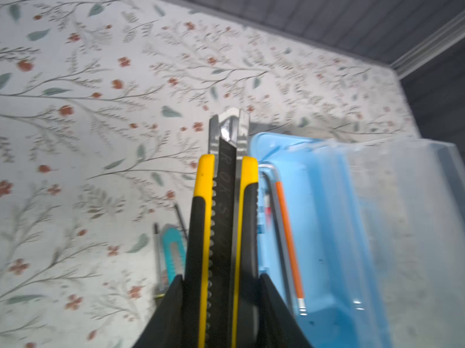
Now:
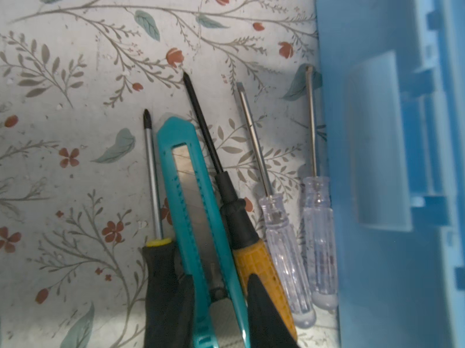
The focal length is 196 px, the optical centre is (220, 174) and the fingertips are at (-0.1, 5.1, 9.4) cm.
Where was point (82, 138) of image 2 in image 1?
[121, 240]
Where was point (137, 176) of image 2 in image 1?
[149, 259]
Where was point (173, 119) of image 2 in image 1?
[169, 227]
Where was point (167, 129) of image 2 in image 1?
[167, 233]
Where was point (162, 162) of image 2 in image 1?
[165, 251]
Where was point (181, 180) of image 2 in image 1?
[174, 261]
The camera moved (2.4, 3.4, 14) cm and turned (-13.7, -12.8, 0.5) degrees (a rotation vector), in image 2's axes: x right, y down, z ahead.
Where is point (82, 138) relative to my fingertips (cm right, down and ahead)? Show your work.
Match in image 1: (121, 240)
Lens distortion: small
Without the rotation = (121, 240) rotated by (13.7, 12.8, -0.5) degrees = (175, 188)
Disparity in x = 175 − 82 = 93 px
Pixels from centre = 175 − 220 = -45 px
Depth = (focal length × move right − pixels from centre × move ahead) ÷ disparity = (196 × 2.4 − (-45) × 14) ÷ 93 = (470.4 − (-630)) ÷ 93 = 1100.4 ÷ 93 = 11.8 cm
Right of the camera ≈ -8.3 cm
Down from the camera ≈ -2.0 cm
From the fingertips = (right, down, depth) − fingertips = (-8.3, -2.0, 11.8) − (-0.1, 5.1, 9.4) = (-8.2, -7.1, 2.4) cm
Between the fingers? no
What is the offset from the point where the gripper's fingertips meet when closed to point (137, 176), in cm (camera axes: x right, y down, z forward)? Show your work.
Match in image 1: (149, 259)
Lens distortion: small
Without the rotation = (149, 259) rotated by (13.7, 12.8, -0.5) degrees = (199, 205)
Disparity in x = 199 − 137 = 62 px
Pixels from centre = 199 − 220 = -21 px
Depth = (focal length × move right − pixels from centre × move ahead) ÷ disparity = (196 × 2.4 − (-21) × 14) ÷ 62 = (470.4 − (-294)) ÷ 62 = 764.4 ÷ 62 = 12.3 cm
Right of the camera = (x − centre x) × depth ÷ focal length = (137 − 220) × 12.3 ÷ 196 = -5.2 cm
Down from the camera = (y − centre y) × depth ÷ focal length = (176 − 174) × 12.3 ÷ 196 = 0.1 cm
From the fingertips = (right, down, depth) − fingertips = (-5.2, 0.1, 12.3) − (-0.1, 5.1, 9.4) = (-5.1, -5.0, 2.9) cm
Between the fingers? no
